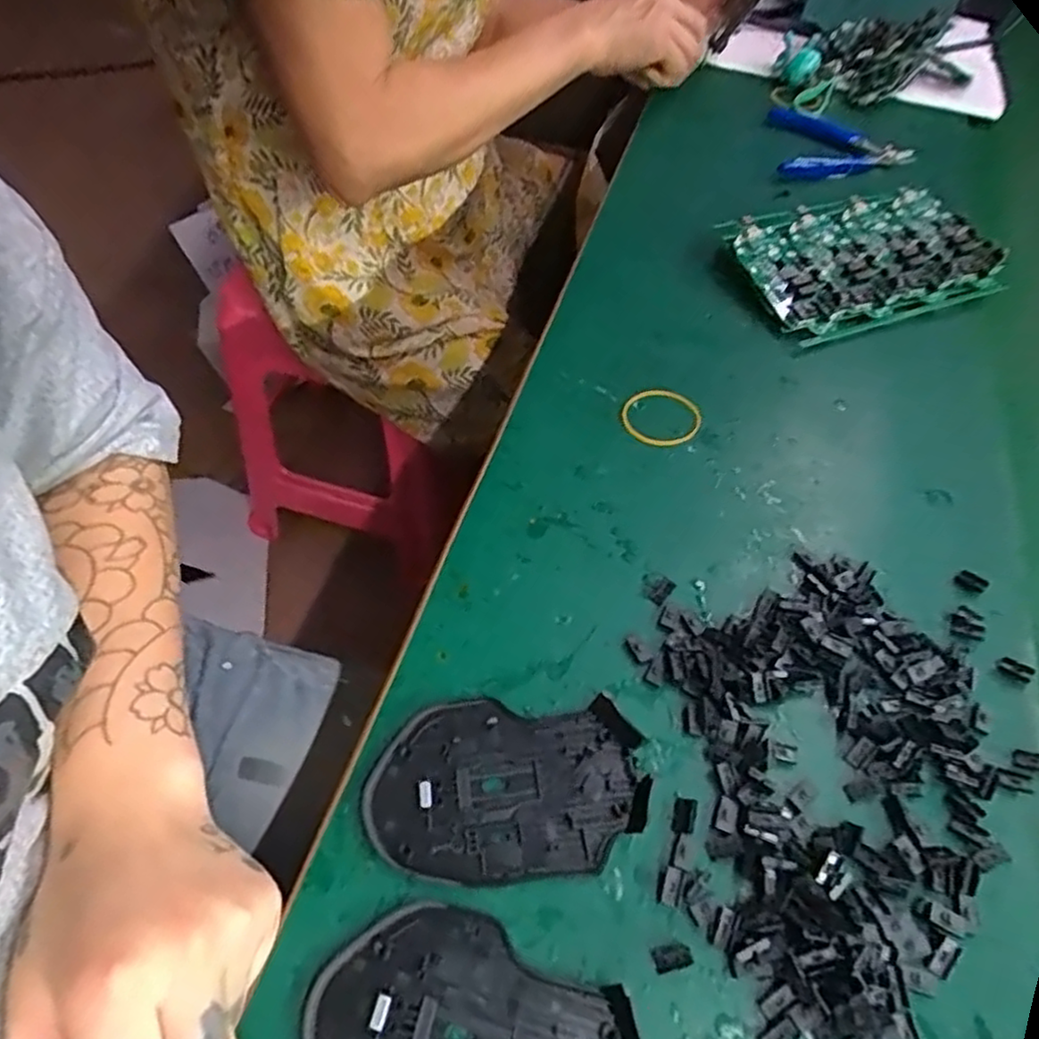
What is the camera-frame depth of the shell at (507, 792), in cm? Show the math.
Edges: (363, 792), (649, 792)
True size parallel to the image plane ≈ 12.1 cm
Size in pixels = 649 − 363 = 286 px
Focal length ≈ 690 px
Depth = focal length × true size / size in pixels = 690 × 12.1 / 286 = 29.2 cm
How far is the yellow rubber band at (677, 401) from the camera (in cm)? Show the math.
Edges: (618, 419), (702, 419)
True size parallel to the image plane ≈ 5.2 cm
Size in pixels = 702 − 618 = 84 px
Depth = focal length × true size / size in pixels = 690 × 5.2 / 84 = 42.7 cm
